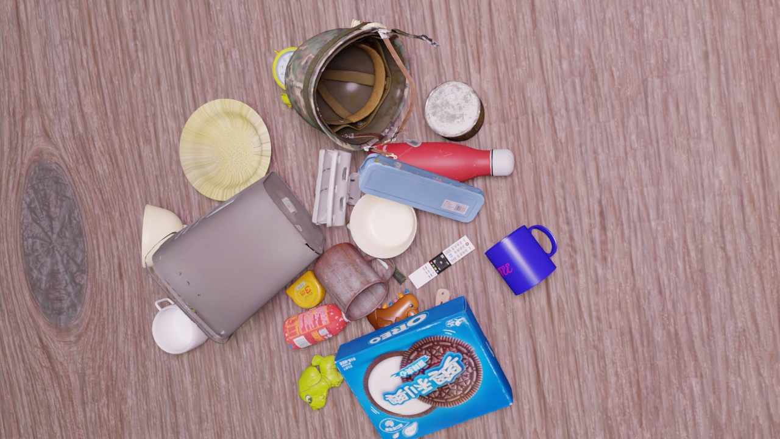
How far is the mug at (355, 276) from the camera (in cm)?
95.5
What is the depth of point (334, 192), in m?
0.893
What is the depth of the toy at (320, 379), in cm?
102.0
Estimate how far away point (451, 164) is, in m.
0.890
